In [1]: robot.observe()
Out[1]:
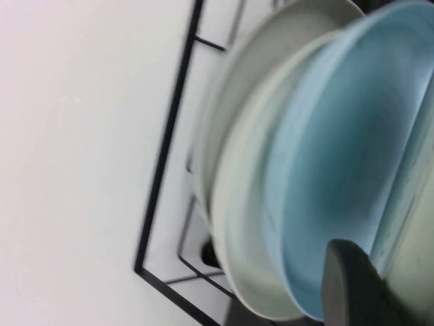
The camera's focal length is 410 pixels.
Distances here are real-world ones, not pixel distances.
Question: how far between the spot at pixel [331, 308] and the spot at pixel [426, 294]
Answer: around 2 cm

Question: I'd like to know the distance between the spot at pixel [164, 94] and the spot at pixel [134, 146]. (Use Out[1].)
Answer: around 5 cm

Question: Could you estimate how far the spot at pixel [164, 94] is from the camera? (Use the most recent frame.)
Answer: around 36 cm

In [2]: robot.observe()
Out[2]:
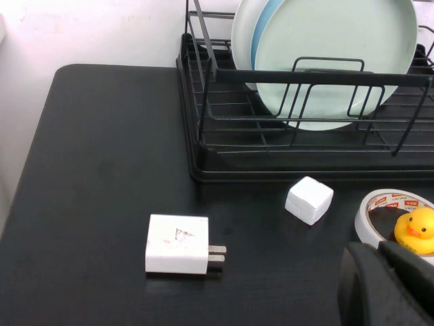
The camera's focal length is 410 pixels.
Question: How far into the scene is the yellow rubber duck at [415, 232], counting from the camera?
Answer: around 38 cm

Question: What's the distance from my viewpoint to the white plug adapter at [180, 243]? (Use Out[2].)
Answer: around 34 cm

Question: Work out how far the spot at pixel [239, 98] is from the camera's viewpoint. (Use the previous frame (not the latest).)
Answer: around 23 cm

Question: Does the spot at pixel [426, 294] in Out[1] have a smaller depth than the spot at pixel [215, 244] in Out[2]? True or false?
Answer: true

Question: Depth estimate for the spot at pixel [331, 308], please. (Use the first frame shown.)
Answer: around 10 cm

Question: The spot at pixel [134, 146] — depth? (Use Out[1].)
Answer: around 35 cm

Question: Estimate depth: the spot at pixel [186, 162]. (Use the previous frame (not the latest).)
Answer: around 41 cm

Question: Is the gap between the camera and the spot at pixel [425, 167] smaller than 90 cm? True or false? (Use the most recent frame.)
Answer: true

